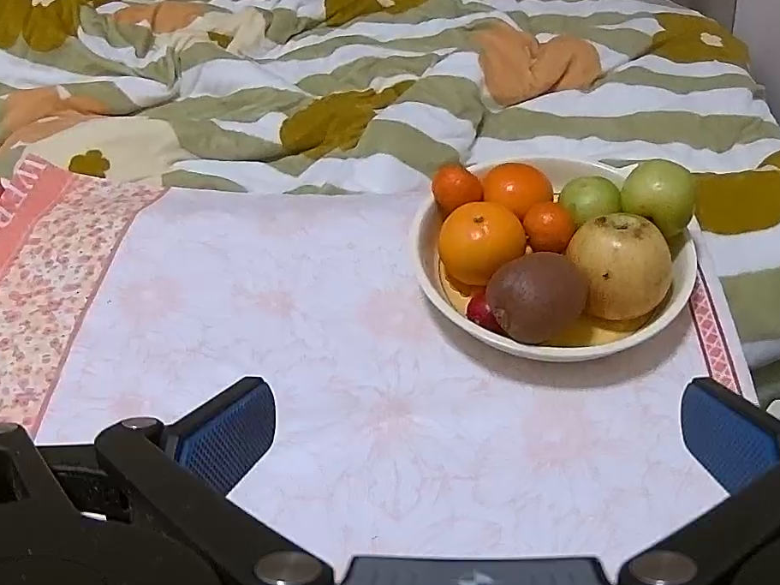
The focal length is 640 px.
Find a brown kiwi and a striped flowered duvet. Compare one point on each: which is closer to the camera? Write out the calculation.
Brown kiwi: pixel (538, 297), depth ~ 37.4 cm
Striped flowered duvet: pixel (294, 74), depth ~ 104.6 cm
Comparison: 37.4 < 104.6
Answer: brown kiwi
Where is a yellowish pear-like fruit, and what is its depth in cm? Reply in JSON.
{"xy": [621, 256], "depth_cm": 39.4}
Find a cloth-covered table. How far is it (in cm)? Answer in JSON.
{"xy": [311, 340], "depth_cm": 41.7}
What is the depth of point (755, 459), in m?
0.099
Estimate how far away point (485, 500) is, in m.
0.334
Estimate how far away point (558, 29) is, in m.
1.188
